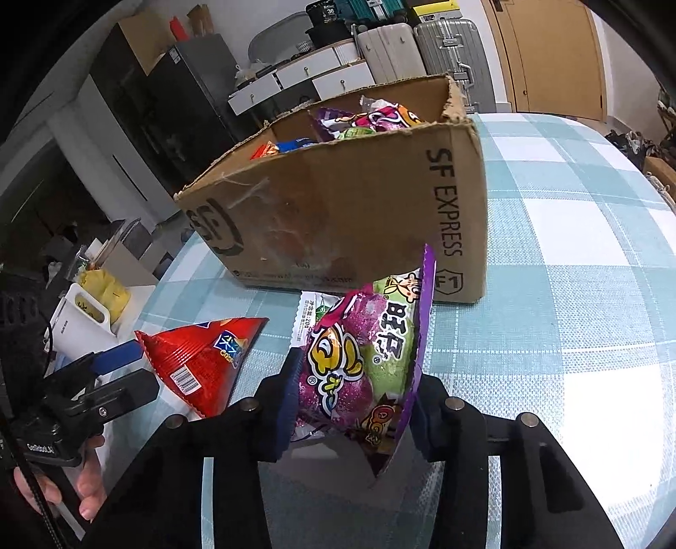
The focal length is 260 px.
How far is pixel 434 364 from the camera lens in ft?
0.412

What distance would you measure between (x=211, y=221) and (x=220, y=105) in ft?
6.331

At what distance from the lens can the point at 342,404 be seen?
88 millimetres

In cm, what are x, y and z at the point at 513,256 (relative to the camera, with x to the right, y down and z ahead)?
(10.6, -2.3, 14.4)

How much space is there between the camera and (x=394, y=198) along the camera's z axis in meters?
0.092

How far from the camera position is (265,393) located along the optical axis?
0.269 ft

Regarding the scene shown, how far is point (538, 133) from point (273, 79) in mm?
1580

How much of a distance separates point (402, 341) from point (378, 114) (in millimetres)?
102

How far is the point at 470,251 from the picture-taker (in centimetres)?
10.2

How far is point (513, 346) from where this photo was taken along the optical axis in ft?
0.371

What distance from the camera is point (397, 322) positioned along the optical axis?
92mm

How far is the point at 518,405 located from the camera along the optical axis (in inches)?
3.73

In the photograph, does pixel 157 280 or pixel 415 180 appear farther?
pixel 157 280

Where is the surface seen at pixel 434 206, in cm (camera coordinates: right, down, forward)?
(3.1, -3.2, 8.9)

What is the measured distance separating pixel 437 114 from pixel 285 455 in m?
0.269

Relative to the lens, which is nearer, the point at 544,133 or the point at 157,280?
the point at 544,133

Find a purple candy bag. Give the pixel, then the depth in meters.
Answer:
(359, 372), 0.090 meters

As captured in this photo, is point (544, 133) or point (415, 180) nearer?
point (415, 180)
